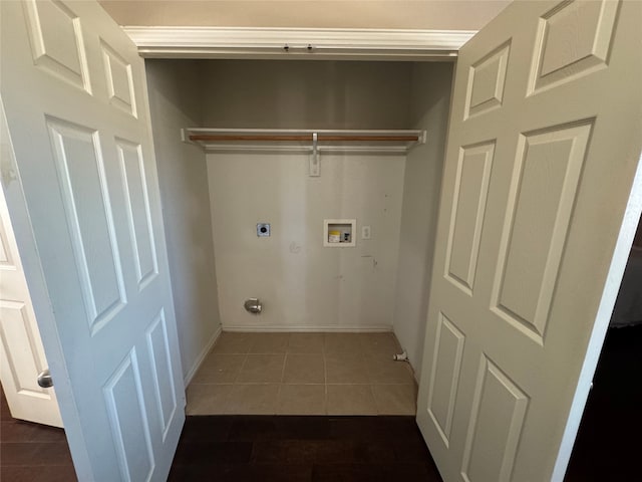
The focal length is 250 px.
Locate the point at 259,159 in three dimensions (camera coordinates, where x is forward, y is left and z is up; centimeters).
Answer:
(216, 52, 69)

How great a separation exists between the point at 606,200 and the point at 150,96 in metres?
1.88

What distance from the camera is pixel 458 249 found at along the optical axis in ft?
3.66

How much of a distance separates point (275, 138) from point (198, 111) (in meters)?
0.68

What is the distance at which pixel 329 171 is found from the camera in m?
2.19

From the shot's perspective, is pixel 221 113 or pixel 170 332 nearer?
pixel 170 332

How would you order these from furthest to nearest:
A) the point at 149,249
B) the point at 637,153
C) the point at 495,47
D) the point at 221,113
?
the point at 221,113, the point at 149,249, the point at 495,47, the point at 637,153

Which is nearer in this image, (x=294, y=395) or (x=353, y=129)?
(x=294, y=395)

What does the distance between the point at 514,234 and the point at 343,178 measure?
1.54 meters

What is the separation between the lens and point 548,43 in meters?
0.70

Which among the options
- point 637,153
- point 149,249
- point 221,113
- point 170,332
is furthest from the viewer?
point 221,113

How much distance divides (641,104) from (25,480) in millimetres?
2669

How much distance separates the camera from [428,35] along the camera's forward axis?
1086 mm

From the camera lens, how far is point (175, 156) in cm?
167

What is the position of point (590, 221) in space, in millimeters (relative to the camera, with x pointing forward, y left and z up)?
(595, -629, 46)

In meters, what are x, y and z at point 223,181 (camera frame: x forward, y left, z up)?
(2.20, 0.85, 0.52)

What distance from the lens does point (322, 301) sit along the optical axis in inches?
97.8

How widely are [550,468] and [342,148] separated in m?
2.05

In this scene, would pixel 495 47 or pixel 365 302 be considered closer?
pixel 495 47

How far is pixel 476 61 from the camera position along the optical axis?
3.27 ft

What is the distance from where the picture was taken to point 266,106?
6.93 ft

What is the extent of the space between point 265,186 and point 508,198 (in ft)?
5.87

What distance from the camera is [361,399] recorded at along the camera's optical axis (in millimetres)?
1773
